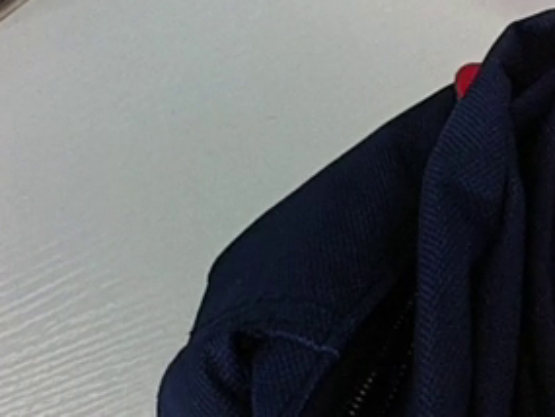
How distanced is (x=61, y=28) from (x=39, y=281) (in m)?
0.118

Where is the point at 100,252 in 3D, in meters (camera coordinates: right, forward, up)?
(-0.068, 0.252, -0.017)

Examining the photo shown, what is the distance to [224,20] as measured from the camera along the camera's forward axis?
28.4cm

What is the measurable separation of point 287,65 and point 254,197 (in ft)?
0.197

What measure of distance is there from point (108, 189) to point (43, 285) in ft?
0.149

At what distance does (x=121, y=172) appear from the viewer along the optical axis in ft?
0.861

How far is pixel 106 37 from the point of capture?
0.285m

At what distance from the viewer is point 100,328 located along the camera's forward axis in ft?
0.793

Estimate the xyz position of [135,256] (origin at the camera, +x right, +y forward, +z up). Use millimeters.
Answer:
(-54, 250, -18)

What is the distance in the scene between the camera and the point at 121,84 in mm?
277

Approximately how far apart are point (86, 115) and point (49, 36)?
0.050m

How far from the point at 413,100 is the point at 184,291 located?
118 mm

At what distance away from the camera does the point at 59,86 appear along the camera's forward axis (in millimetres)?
278

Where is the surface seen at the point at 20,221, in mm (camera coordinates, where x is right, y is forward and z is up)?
(-104, 258, -6)

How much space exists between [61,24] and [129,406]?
173 millimetres

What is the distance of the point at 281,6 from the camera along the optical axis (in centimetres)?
28.4

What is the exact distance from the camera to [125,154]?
265 mm

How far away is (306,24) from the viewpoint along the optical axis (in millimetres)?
280
